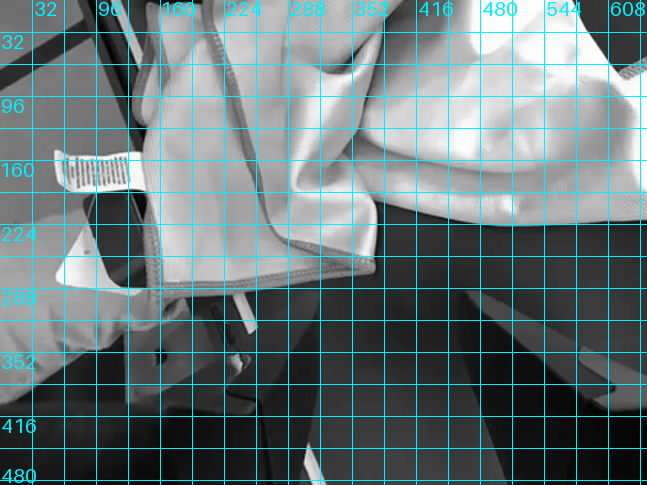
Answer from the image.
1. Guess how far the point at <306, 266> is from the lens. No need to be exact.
22 centimeters.
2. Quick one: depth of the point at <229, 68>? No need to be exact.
23 centimeters.
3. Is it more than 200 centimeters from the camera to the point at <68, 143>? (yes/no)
No.
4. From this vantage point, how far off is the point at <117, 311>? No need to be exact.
56 centimeters.
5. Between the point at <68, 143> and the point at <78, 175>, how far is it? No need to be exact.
123 centimeters.
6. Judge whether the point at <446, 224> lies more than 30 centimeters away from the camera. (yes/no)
No.
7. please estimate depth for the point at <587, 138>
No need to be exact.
17 centimeters.
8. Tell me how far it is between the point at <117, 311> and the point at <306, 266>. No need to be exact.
42 centimeters.
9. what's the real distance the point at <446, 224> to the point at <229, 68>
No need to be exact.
14 centimeters.
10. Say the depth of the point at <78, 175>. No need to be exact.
19 centimeters.
